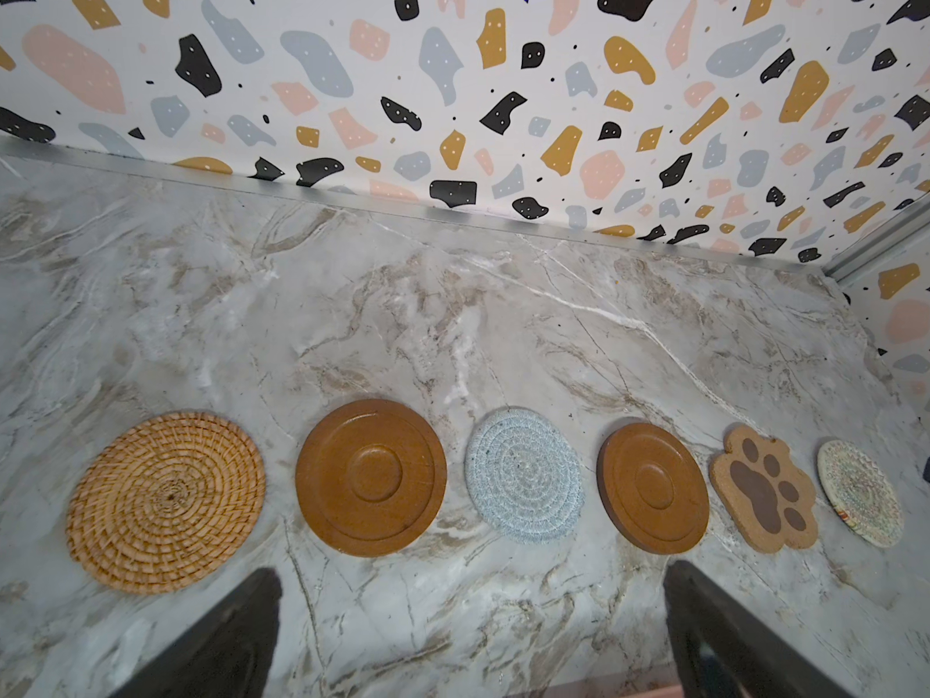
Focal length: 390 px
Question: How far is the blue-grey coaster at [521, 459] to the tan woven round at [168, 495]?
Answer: 25.2cm

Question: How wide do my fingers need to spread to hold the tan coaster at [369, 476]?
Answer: 10.8cm

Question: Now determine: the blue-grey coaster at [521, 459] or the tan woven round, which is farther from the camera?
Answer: The blue-grey coaster

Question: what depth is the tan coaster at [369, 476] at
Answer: 29.4cm

